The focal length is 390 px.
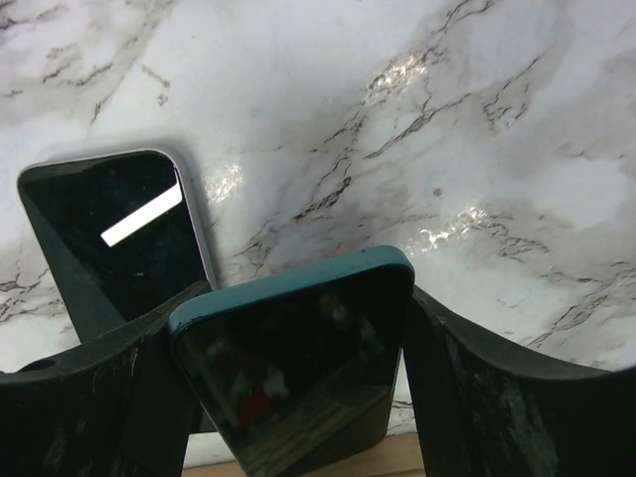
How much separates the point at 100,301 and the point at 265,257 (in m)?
0.078

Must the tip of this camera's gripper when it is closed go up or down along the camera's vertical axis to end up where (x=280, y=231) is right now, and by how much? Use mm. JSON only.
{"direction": "up", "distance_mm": 24}

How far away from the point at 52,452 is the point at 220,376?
0.188 ft

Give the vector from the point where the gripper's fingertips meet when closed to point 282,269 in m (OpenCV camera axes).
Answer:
(-0.011, -0.006, 0.030)

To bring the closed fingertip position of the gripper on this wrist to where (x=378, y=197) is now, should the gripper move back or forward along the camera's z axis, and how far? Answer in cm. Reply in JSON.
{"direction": "forward", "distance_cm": 1.9}

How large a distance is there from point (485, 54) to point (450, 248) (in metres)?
0.080

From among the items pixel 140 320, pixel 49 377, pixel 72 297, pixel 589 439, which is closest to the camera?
pixel 589 439

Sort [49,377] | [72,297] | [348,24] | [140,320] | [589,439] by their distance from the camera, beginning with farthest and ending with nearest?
[72,297] > [348,24] > [140,320] > [49,377] > [589,439]

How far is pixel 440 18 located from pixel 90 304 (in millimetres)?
191

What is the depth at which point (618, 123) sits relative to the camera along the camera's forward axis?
15.7 centimetres

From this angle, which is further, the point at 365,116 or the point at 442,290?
the point at 442,290

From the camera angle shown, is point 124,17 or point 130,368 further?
point 124,17

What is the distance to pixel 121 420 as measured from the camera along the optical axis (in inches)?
3.30

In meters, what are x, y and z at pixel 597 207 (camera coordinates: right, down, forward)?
(0.121, -0.015, 0.168)

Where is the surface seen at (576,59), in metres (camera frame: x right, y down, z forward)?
(0.100, -0.071, 0.150)

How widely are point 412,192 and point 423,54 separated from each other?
0.054 meters

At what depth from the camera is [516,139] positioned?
0.525 ft

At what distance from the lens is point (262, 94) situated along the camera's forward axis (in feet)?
0.511

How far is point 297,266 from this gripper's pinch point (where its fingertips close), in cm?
3.1

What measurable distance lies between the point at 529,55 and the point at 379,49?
0.192ft

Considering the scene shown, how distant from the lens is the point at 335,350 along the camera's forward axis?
130 millimetres

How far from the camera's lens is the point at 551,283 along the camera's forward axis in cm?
18.0

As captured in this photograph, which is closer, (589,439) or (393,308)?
(589,439)

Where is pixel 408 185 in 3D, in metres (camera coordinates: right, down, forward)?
(0.038, -0.024, 0.167)

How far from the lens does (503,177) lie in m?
0.165

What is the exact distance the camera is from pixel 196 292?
139 mm

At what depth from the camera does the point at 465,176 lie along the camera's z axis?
165 mm
